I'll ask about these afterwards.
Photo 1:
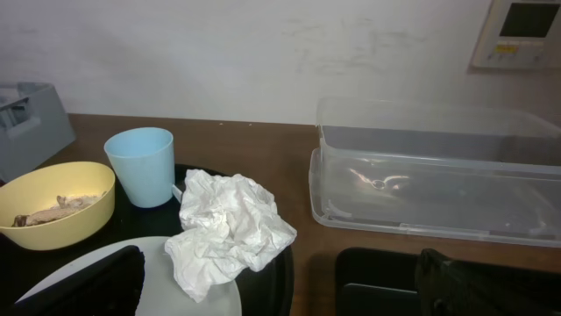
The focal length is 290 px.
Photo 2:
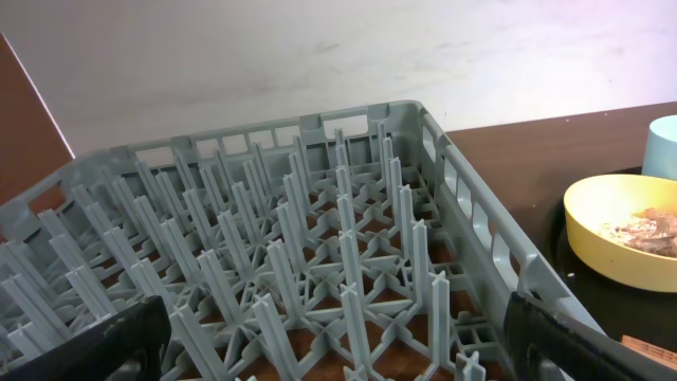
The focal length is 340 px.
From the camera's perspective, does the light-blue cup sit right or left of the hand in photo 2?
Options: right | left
right

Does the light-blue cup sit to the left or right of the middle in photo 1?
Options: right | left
left

